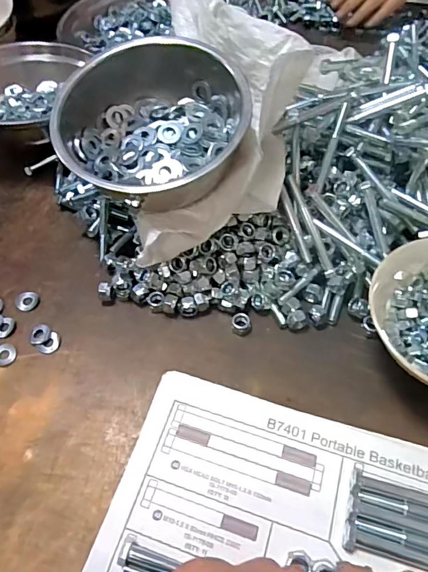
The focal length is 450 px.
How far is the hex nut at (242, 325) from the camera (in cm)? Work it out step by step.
Edge pixels: (241, 312), (241, 336)
Real span ~ 2.2 cm
Apparent span = 336 - 312 = 24 px
Depth = focal length * real span / apparent span = 450 * 2.2 / 24 = 41.3 cm
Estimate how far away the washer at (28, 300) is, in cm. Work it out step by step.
Edge pixels: (15, 301), (39, 301)
Real span ~ 2.4 cm
Apparent span = 39 - 15 = 24 px
Depth = focal length * real span / apparent span = 450 * 2.4 / 24 = 45.0 cm
